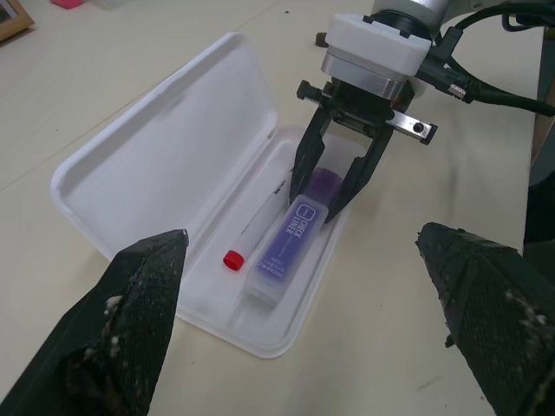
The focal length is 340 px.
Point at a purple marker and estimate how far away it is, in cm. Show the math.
Location: (272, 272)
Endpoints: (280, 226), (310, 244)
Span in pixels = sqrt((310 - 280)**2 + (244 - 226)**2) = 35 px
Physical span ~ 2.3 cm
Depth = focal length * physical span / span in pixels = 340 * 2.3 / 35 = 22.3 cm
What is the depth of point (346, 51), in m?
0.165
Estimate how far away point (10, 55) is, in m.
0.432
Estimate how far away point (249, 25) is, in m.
0.489
